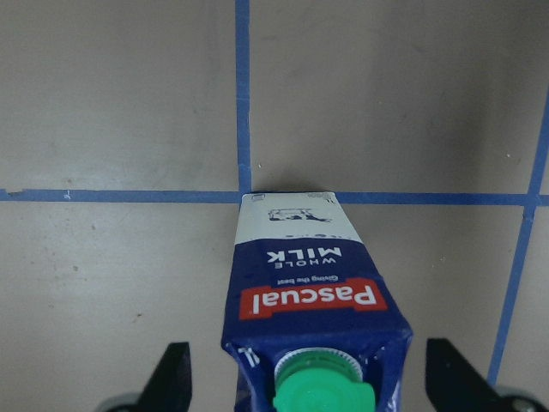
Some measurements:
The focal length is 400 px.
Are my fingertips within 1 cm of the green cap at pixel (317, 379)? No.
